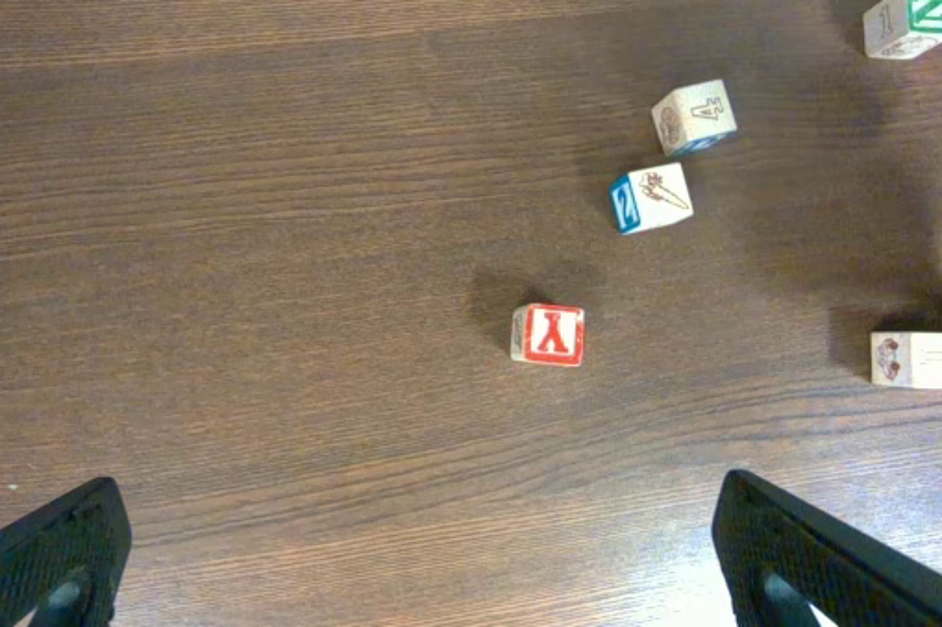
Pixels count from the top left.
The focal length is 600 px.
> If I poke the pale block located at (648, 193) on its right side, will it slide toward the centre of the photo?
(A) yes (B) no
A
> From the wrist camera's view, on which side of the gripper, right or left, could another object sit without sharing the red-faced cube located at (548, 324)'s side?
(A) right (B) left
B
> To nudge the pale block located at (648, 193) with the gripper, which way should the gripper head, right or left, from the camera's view?
(A) right (B) left
A
